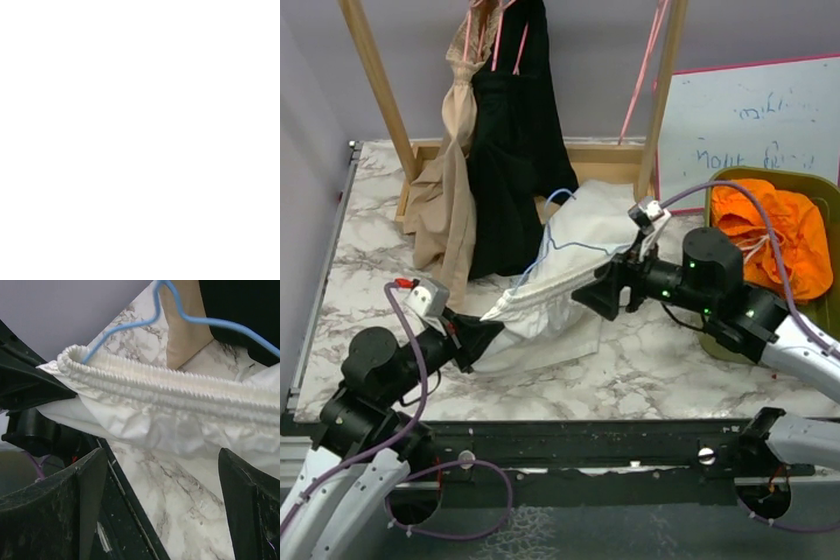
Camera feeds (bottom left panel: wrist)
the waistband at (216, 399) approach depth from the gripper tips (mm) = 67
the waistband at (216, 399) L/R of the gripper = right
